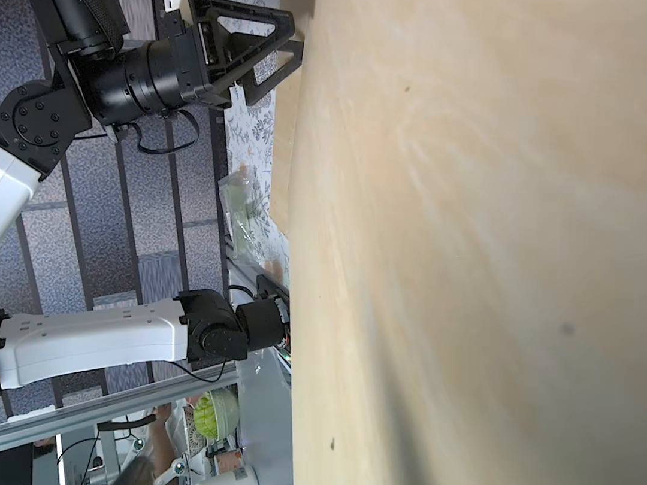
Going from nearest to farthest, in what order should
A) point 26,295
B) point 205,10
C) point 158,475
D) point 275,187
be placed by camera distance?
point 205,10 < point 275,187 < point 26,295 < point 158,475

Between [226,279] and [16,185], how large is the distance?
1.733 feet

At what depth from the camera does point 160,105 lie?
0.348m

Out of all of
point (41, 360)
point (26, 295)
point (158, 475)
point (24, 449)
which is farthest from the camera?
point (158, 475)

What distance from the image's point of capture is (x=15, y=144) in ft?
1.066

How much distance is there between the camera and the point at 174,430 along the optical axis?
981 millimetres

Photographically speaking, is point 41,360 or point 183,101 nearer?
point 183,101

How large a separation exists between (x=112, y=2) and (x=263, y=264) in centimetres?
38.1

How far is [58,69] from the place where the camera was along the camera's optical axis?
1.057ft

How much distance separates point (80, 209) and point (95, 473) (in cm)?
58.5

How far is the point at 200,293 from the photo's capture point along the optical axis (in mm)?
505

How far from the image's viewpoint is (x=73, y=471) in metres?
0.814

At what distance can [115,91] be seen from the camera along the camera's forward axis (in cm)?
34.0

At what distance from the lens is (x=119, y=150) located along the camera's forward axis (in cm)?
67.9

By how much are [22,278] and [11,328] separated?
327 millimetres

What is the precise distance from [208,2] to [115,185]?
482 mm

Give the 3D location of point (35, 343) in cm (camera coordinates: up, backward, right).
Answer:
(-9.8, -38.0, -29.8)

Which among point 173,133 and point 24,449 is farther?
point 24,449

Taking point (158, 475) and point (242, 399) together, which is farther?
point (158, 475)

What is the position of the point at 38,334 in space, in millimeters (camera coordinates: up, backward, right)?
(-90, -386, -300)

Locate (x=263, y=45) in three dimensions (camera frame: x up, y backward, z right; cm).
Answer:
(15.1, -33.0, -5.1)

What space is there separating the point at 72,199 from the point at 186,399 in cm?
49.1

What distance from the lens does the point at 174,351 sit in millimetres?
458
